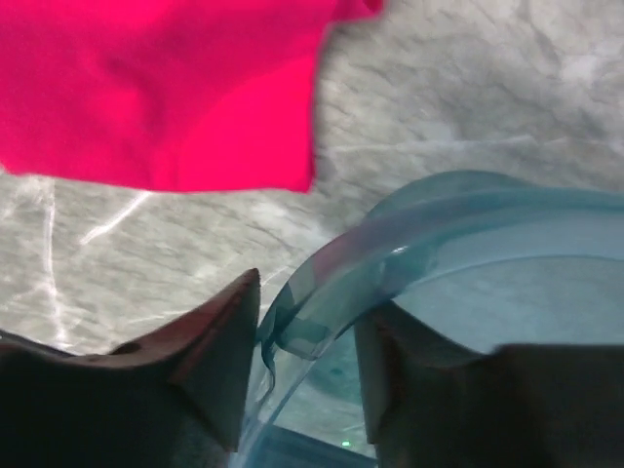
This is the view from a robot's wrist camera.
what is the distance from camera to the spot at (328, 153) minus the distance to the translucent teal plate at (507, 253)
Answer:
70 millimetres
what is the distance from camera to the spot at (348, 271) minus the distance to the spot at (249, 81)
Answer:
-29 millimetres
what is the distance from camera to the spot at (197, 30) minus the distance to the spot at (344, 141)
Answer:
-58 millimetres
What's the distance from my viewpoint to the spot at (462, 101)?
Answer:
152 millimetres
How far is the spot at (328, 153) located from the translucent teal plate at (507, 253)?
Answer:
92 millimetres
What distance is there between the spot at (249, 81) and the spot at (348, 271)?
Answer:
79 millimetres
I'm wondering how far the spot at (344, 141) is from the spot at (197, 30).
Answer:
75 millimetres
